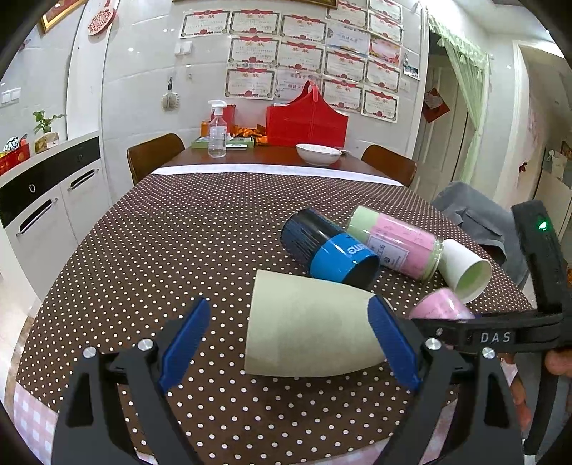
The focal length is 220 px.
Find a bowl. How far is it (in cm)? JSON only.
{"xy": [318, 154], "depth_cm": 70.0}
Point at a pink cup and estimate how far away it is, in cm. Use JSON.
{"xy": [442, 306], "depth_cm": 15.6}
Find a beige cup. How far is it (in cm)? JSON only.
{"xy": [307, 326], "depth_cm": 12.3}
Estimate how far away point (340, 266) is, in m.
0.200
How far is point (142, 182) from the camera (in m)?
0.464
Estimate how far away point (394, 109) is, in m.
1.162
